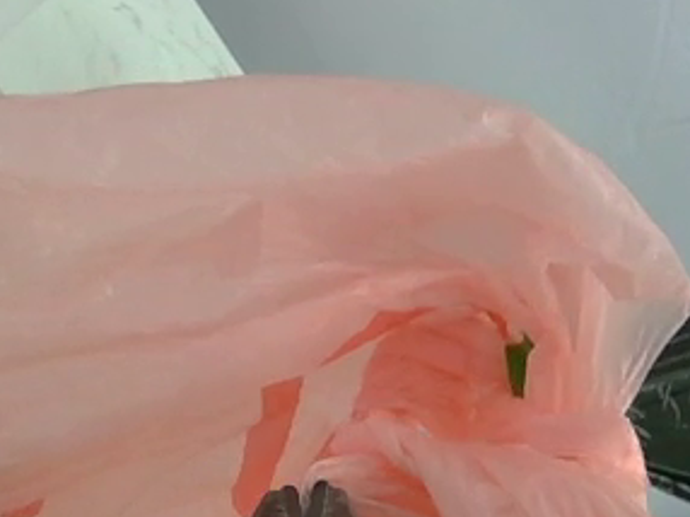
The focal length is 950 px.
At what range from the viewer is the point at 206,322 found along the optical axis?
0.17 meters

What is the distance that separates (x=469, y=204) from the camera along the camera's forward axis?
0.16m

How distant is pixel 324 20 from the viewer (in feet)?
2.19

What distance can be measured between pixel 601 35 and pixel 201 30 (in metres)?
0.25

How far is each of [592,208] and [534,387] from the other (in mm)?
29

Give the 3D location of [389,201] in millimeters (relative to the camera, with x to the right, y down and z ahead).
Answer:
(7, -9, 160)

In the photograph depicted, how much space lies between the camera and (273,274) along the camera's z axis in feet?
0.55

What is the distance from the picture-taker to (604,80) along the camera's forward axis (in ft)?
2.12

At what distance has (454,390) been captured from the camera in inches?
6.14

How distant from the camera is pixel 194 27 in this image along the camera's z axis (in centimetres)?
59.5

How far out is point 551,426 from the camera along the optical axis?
147 millimetres

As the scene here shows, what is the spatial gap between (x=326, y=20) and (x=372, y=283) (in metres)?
0.53

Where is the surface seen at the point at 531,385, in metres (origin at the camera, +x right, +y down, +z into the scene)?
(0.030, 0.020, 0.150)

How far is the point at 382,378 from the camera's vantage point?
161 mm

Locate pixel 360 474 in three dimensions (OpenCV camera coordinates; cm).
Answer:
(0.2, 3.3, 14.1)

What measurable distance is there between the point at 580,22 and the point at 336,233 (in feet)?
1.67
